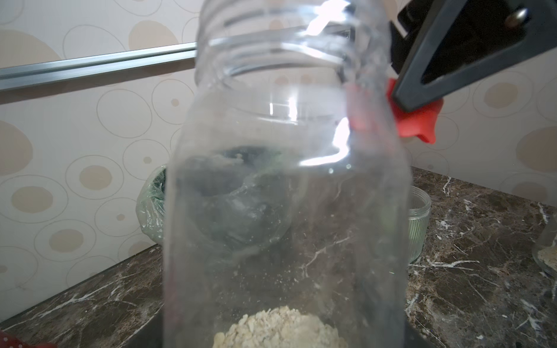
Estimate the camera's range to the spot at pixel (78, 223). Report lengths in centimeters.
47.6 cm.
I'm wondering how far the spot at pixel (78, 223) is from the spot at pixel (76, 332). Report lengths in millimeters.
220 mm.
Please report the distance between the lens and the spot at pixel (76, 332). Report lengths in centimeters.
37.9 cm.
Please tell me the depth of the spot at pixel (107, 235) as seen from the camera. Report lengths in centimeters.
51.6 cm.
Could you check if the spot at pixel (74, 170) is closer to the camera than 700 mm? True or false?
True.
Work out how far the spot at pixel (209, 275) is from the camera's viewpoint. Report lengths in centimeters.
7.1 cm.
